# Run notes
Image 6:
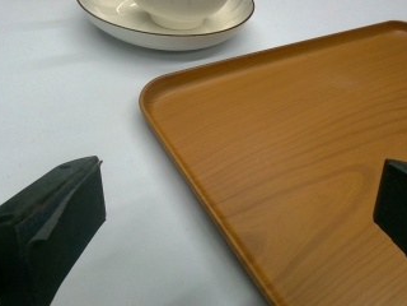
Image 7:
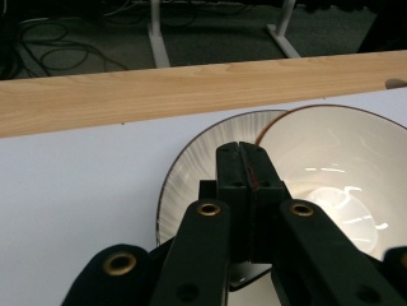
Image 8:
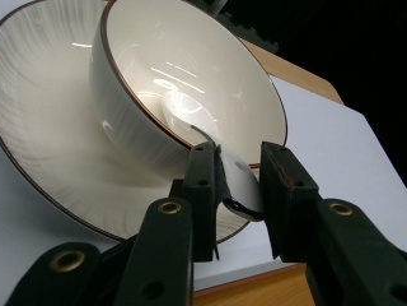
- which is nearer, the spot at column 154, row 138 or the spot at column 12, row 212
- the spot at column 154, row 138
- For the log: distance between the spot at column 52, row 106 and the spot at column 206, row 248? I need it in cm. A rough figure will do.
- 14 centimeters
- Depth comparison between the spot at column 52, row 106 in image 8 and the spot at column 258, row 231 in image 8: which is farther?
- the spot at column 258, row 231 in image 8
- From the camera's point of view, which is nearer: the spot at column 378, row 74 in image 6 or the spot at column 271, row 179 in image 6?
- the spot at column 271, row 179 in image 6
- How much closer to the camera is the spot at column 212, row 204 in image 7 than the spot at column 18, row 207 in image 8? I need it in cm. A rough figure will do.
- 6 centimeters
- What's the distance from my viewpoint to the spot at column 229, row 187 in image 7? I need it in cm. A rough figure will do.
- 8 centimeters
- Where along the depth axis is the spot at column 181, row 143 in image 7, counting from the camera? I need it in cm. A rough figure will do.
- 26 centimeters
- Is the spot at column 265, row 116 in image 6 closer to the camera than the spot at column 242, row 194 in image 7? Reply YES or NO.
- NO
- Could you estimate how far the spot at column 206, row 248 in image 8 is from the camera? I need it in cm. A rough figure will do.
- 8 centimeters
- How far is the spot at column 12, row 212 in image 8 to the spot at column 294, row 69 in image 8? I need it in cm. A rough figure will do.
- 43 centimeters
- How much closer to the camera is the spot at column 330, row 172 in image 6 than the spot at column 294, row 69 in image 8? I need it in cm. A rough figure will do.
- 22 centimeters
